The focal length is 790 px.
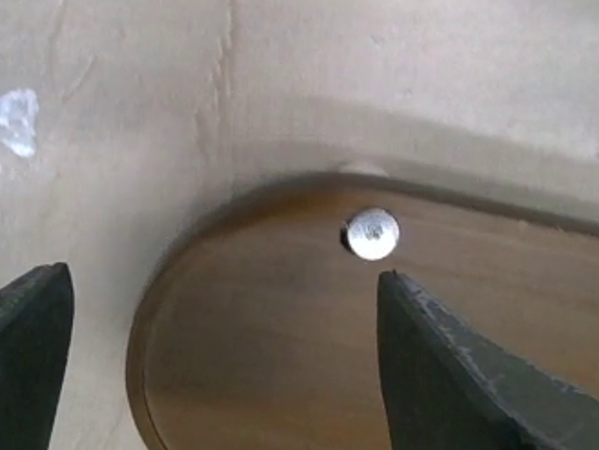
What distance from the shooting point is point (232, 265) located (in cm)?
18.0

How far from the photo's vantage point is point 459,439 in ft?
0.299

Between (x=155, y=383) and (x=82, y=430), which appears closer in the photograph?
(x=155, y=383)

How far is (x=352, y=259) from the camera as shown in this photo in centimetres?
18.2

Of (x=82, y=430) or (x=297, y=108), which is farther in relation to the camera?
(x=82, y=430)

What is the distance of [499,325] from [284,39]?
86mm

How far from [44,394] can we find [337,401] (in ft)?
0.293

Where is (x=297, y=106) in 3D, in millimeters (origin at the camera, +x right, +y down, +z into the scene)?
(-1, -29, 193)

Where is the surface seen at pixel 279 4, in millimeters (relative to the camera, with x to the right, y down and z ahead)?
(-5, -52, 181)

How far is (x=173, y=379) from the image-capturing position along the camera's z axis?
192 millimetres

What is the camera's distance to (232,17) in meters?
0.182

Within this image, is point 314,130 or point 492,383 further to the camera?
point 314,130

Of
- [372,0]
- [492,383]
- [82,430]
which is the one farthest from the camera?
[82,430]

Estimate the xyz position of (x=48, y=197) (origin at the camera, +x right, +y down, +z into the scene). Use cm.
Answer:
(-6.4, -0.7, 19.7)

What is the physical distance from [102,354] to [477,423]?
155 mm

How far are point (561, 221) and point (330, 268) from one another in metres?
0.071

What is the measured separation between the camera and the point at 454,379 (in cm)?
9.4

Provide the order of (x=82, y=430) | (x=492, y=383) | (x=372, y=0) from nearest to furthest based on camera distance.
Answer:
(x=492, y=383) < (x=372, y=0) < (x=82, y=430)

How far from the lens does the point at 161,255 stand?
0.207 metres

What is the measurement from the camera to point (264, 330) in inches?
7.41

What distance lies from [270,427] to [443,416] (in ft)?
0.356

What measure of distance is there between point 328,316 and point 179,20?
0.078m

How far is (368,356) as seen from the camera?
0.637 feet
